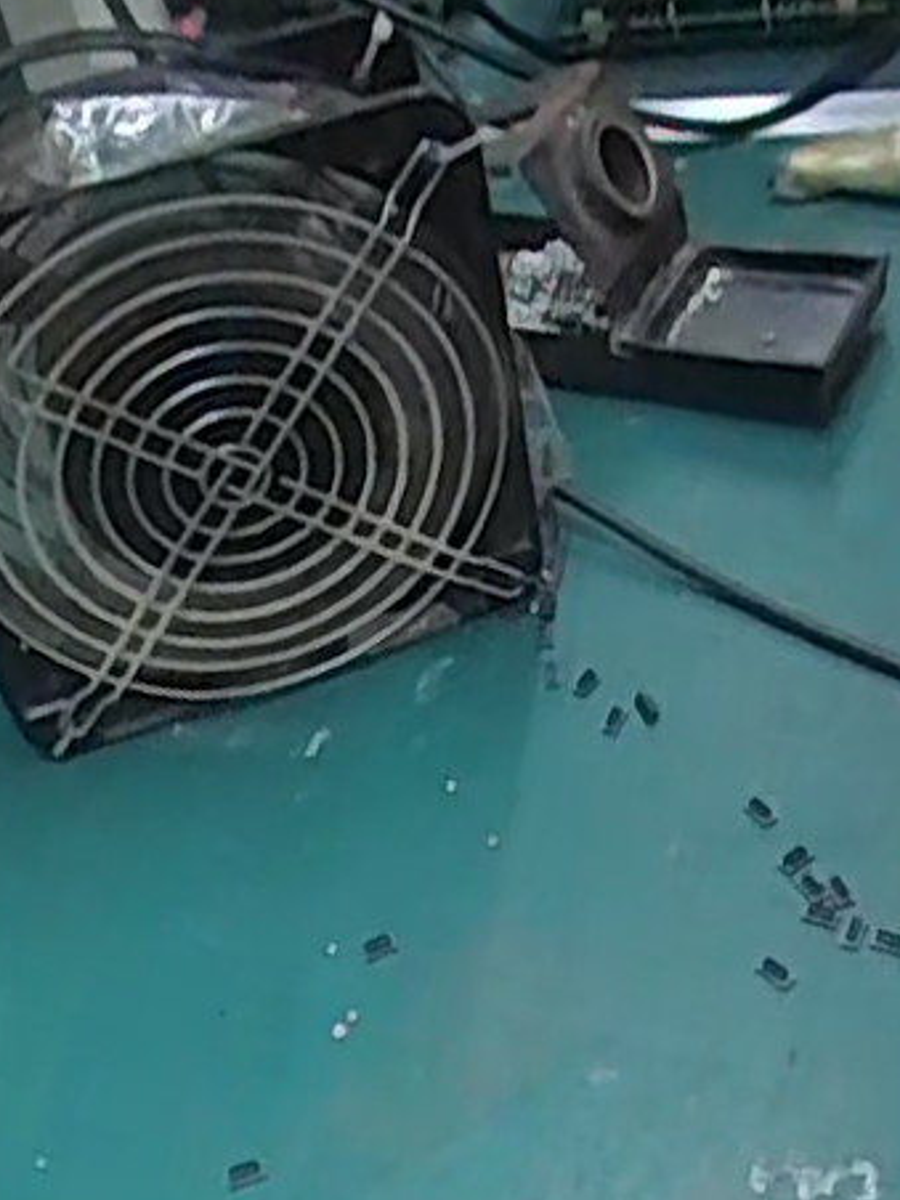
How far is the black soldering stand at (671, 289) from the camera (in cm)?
50.3
